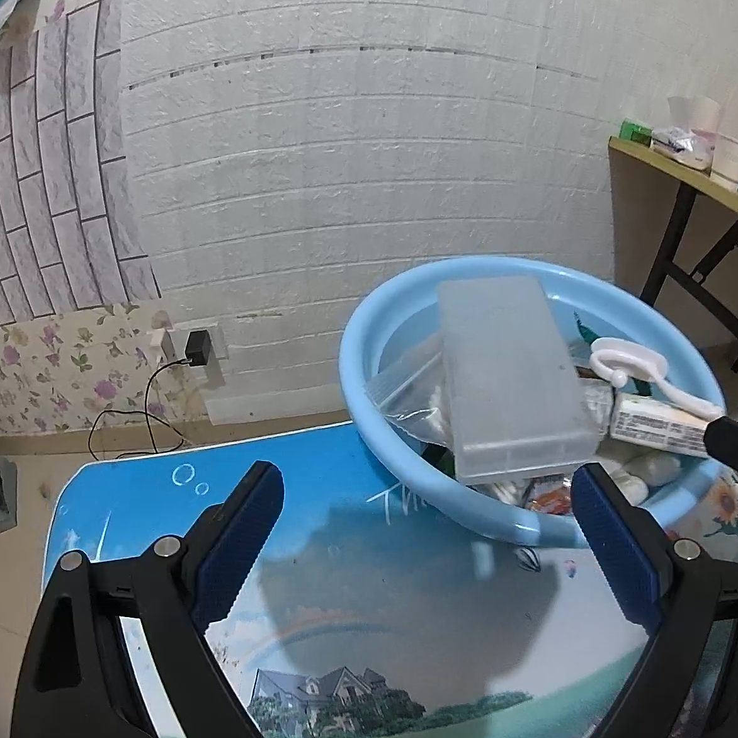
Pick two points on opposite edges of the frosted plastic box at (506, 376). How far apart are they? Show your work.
Real size ≈ 5.8 cm
Edge pixels: (446, 384), (573, 369)
Size in the image = √((573 − 446)² + (384 − 369)²) = 128 px
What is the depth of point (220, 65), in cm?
39.1
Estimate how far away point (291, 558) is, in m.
0.208
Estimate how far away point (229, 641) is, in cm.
15.8
